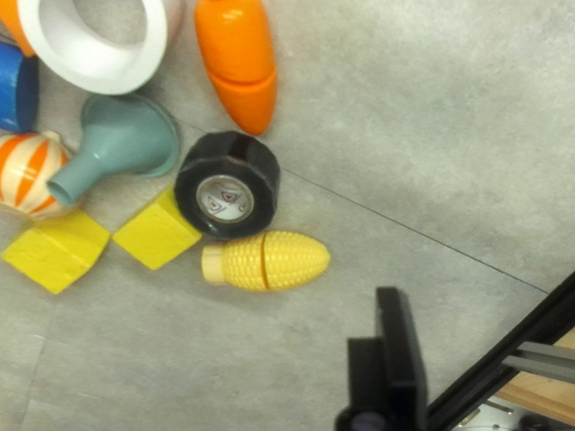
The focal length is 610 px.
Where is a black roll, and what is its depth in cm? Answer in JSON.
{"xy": [247, 158], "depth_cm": 32.5}
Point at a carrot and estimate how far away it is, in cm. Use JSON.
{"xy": [237, 56], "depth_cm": 28.2}
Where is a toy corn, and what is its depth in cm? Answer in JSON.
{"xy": [268, 261], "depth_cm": 36.7}
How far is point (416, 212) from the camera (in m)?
0.378
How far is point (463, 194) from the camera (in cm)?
36.8
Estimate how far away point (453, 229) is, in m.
0.387
